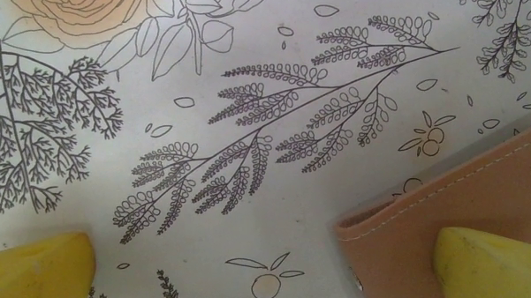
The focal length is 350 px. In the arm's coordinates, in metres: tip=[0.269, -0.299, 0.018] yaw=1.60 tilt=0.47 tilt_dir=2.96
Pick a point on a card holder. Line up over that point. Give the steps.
Card holder: pixel (489, 194)
Spot straight below the gripper: (262, 241)
Gap right in the picture ≈ 0.061 m
Gap up in the picture ≈ 0.013 m
Picture right, in the arm's axes = (cos(yaw), sin(yaw)) = (cos(1.60), sin(1.60)) = (-0.029, 1.000)
Picture up, in the arm's axes = (-sin(yaw), cos(yaw)) = (-1.000, -0.029)
Move = gap right × picture right + gap up × picture up = 0.061 × (-0.029, 1.000) + 0.013 × (-1.000, -0.029) = (-0.015, 0.061) m
New position = tip + move = (0.269, -0.299) + (-0.015, 0.061) = (0.254, -0.238) m
Distance to move = √((-0.015)² + 0.061²) = 0.063 m
Lined up before the move (within 0.02 m)? 0.063 ≥ 0.02, so no
